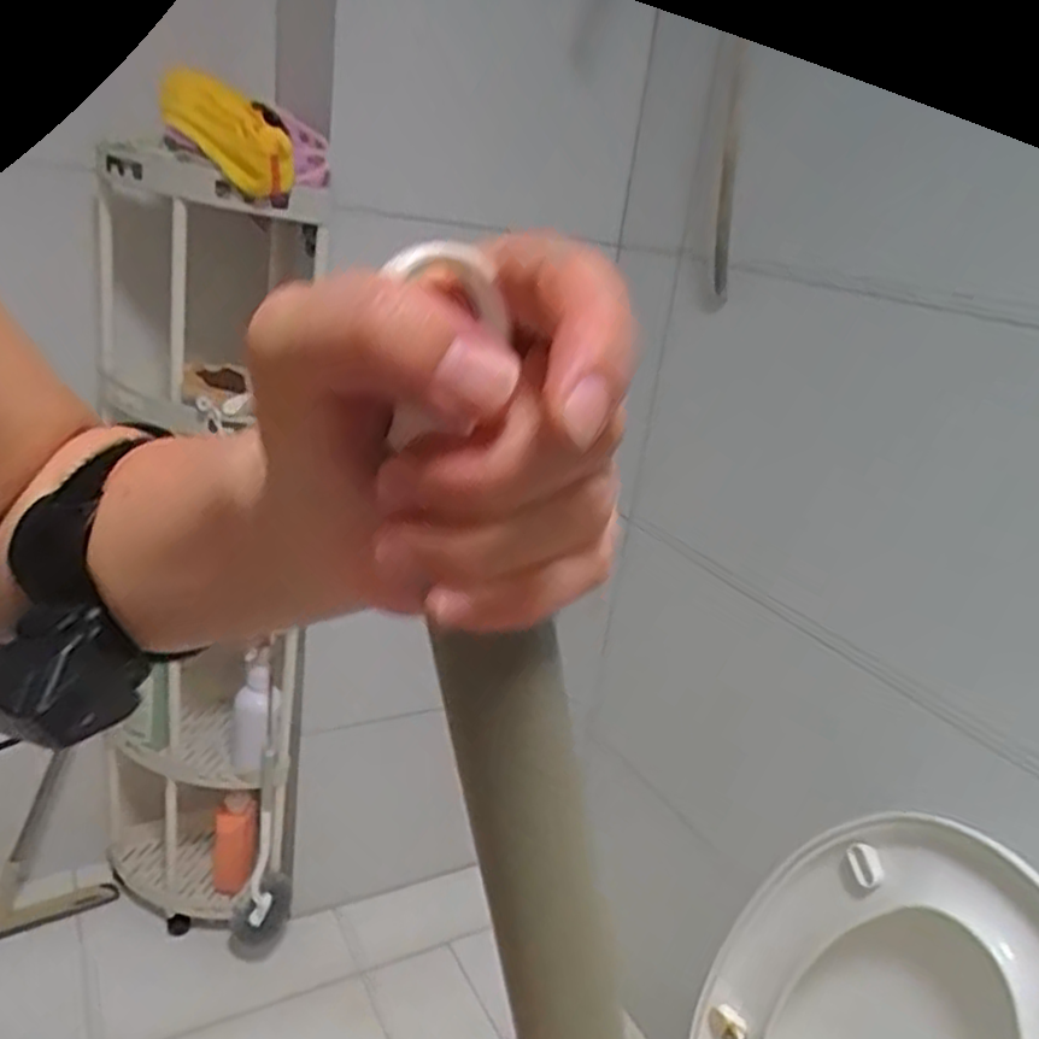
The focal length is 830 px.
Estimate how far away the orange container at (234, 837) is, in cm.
134.8
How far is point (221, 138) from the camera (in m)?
0.867
